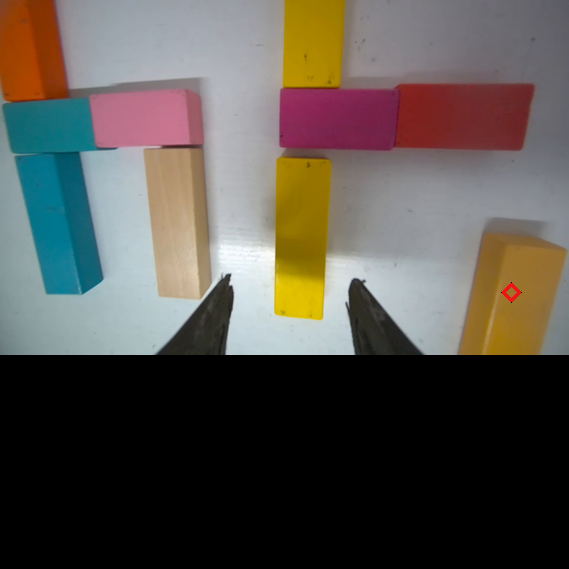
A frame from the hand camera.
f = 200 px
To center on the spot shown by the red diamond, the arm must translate right.
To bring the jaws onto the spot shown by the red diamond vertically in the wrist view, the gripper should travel 0.5 in down.
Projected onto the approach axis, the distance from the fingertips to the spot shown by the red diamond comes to 0.4 in.
